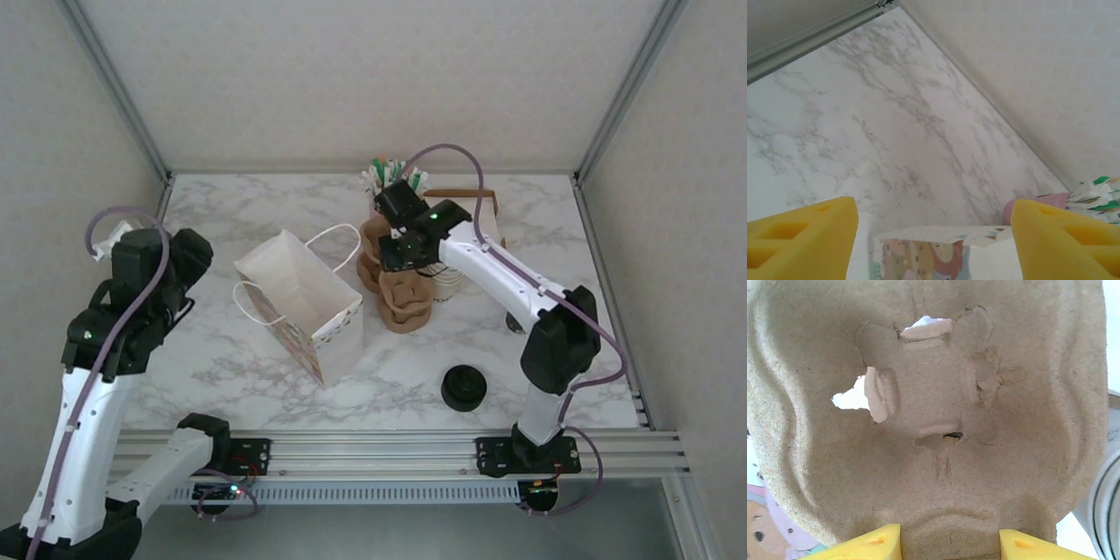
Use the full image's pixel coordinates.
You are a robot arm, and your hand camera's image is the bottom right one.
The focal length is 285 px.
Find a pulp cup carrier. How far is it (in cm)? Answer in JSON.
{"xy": [920, 402], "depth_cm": 12.1}
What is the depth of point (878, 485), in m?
0.10
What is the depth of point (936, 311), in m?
0.10
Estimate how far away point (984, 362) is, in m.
0.12
